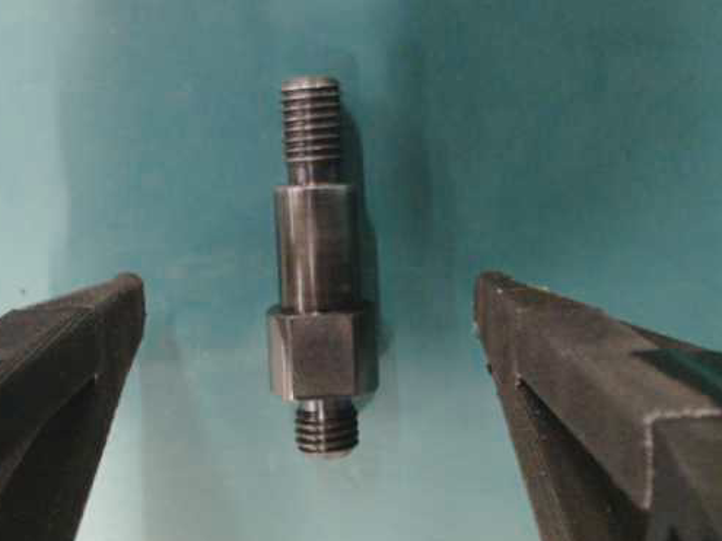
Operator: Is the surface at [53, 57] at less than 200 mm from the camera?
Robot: Yes.
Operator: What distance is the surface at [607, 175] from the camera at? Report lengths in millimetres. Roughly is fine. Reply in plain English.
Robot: The distance between the lens and the surface at [607, 175] is 171 mm.
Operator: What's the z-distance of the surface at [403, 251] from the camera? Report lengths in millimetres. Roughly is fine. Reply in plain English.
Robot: The distance between the lens and the surface at [403, 251] is 172 mm.
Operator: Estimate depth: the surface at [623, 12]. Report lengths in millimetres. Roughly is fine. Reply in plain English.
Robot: Relative to the camera, the surface at [623, 12] sits at a depth of 166 mm.
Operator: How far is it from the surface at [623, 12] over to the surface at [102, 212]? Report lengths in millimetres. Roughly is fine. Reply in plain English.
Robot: The straight-line distance between the surface at [623, 12] and the surface at [102, 212] is 98 mm.
